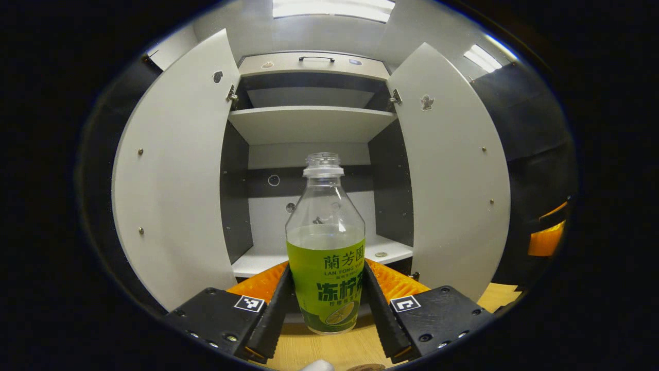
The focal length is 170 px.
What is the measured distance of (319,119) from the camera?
428 millimetres

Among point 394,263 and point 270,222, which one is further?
point 270,222

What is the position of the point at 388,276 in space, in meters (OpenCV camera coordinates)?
(0.046, 0.077, 0.103)

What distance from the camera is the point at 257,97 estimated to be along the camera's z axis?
1.489 ft

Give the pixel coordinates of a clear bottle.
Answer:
(326,242)

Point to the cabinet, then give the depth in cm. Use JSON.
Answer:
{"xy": [309, 123], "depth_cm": 44.5}

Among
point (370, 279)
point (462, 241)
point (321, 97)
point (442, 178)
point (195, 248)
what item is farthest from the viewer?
point (321, 97)

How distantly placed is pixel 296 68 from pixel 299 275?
20.48 inches

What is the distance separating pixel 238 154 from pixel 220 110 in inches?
7.90

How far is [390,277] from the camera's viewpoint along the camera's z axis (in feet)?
0.330

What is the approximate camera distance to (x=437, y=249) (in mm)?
282

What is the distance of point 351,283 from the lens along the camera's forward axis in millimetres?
103

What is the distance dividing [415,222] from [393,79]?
473 mm

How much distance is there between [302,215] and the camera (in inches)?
4.36

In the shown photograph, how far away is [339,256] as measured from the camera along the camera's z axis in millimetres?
98

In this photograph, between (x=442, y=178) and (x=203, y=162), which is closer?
(x=203, y=162)

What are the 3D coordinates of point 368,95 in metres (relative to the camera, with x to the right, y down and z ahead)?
(0.147, -0.384, 0.500)

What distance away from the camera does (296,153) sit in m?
0.579

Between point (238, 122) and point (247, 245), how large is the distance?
42.4cm
